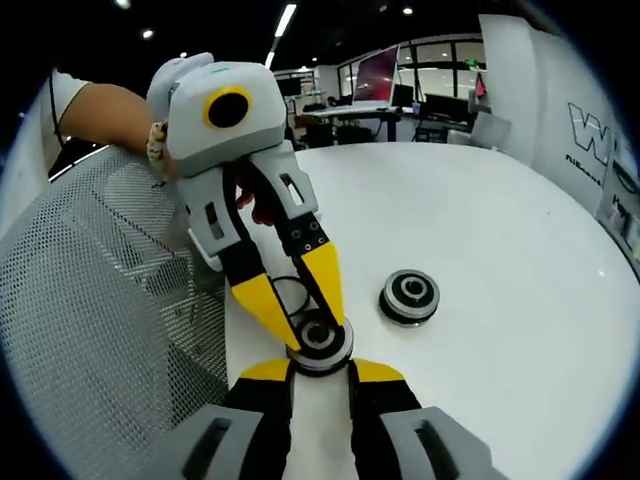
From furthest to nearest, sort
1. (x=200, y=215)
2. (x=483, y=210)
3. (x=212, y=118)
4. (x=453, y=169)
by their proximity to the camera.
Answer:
(x=453, y=169), (x=483, y=210), (x=200, y=215), (x=212, y=118)

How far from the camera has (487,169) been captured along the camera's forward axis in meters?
0.419

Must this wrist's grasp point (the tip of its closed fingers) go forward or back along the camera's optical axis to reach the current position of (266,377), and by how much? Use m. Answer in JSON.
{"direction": "back", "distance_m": 0.043}

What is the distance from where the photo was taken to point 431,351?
119mm

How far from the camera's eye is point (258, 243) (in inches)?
8.79

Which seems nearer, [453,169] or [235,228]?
[235,228]

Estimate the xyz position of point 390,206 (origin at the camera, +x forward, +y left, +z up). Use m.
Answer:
(0.262, -0.089, 0.064)

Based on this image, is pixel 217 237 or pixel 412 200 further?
pixel 412 200

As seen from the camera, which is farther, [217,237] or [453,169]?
[453,169]

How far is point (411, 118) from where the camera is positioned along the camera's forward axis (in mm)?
1607

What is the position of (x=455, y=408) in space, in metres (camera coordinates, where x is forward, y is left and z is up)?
(0.085, -0.082, -0.094)

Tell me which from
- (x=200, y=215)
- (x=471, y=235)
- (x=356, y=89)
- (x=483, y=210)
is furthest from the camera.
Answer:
(x=356, y=89)

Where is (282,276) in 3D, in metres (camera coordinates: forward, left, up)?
(0.183, 0.035, -0.019)

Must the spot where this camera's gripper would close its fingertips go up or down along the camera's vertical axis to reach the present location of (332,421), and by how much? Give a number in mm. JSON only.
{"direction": "down", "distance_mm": 33}

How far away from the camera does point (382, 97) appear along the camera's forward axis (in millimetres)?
532

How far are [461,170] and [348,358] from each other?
1.602ft

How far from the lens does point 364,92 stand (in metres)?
0.641

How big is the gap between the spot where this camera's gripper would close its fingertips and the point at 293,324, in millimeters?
29

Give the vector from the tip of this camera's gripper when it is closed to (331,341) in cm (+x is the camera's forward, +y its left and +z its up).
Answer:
(-1.0, -0.1, 1.2)

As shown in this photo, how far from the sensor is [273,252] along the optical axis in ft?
0.685

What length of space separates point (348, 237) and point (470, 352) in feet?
0.518

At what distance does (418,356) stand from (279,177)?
5.81 inches

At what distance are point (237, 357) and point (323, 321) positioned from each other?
2.65 inches

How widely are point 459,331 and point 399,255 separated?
0.091m

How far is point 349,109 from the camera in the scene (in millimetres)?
532

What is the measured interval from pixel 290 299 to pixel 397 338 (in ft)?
0.284

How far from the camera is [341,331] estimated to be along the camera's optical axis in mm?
120
